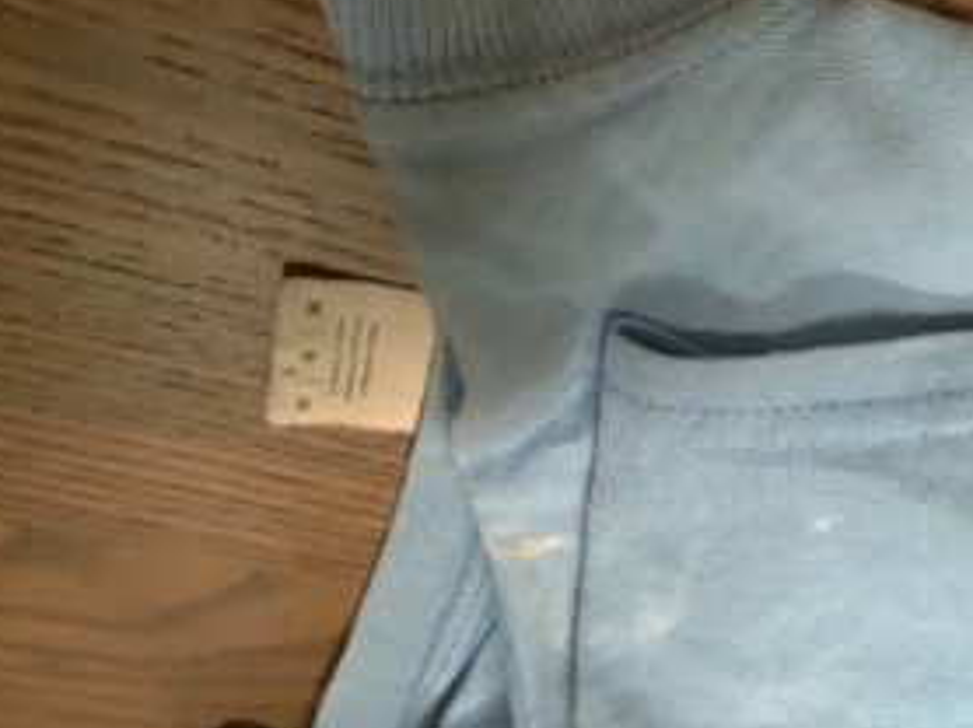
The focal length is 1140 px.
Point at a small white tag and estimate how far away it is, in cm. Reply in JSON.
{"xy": [351, 355], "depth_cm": 16.8}
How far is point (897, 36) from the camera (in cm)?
13.9
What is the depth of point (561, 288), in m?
0.158
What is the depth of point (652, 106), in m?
0.143
